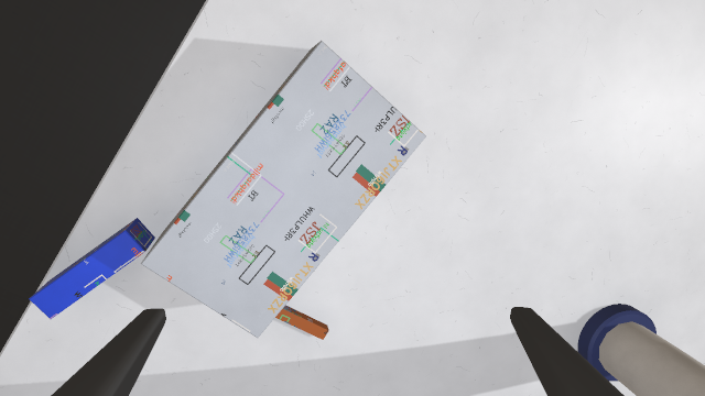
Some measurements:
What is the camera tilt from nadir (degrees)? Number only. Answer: 17
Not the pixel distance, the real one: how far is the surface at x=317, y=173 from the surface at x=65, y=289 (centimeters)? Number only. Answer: 22.8
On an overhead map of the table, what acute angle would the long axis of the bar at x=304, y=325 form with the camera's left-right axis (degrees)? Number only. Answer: 32
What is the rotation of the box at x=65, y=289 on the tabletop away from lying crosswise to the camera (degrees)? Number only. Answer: 34
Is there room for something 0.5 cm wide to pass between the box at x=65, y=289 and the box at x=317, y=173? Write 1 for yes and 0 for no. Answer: 1
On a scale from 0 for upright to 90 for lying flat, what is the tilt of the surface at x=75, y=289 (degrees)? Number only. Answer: 90
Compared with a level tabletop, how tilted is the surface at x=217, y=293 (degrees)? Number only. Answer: 0
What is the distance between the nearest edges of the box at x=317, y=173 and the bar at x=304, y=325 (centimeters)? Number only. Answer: 1.2
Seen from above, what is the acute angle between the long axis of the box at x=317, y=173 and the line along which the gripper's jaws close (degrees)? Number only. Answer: 50
